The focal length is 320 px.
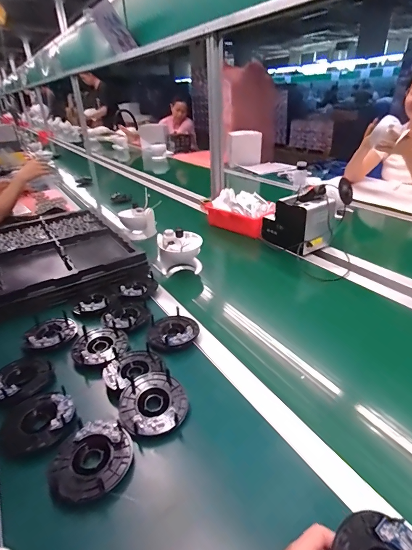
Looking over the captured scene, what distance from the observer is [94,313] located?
0.733 metres

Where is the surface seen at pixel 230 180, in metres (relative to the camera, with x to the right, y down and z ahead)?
(0.178, -0.691, 2.388)

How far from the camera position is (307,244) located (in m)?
0.937

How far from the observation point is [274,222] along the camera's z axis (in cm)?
99.8

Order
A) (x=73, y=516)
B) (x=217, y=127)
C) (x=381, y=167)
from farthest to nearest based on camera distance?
1. (x=381, y=167)
2. (x=217, y=127)
3. (x=73, y=516)

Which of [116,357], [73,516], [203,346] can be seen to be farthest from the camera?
[203,346]

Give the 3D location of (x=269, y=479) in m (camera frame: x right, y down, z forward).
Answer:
(0.096, 0.307, 0.490)

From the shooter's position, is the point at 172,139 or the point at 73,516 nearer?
the point at 73,516

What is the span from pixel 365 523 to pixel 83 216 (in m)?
1.147

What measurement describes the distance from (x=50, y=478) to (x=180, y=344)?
0.283 m

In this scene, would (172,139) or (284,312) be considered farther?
(172,139)

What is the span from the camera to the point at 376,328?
1012 mm

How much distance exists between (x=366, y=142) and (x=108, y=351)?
4.525 ft

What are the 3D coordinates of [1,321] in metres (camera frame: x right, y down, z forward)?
(-0.464, 0.105, 0.737)

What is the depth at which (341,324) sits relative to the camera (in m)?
1.051

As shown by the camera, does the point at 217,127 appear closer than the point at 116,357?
No

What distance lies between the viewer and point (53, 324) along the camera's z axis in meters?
0.694

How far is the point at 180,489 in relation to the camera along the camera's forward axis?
47.5 cm

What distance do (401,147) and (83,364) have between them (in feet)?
4.902

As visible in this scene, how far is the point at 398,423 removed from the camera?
3.202ft

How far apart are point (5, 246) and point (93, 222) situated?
0.954 ft

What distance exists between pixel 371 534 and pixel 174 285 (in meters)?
0.731

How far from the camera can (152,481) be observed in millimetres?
467
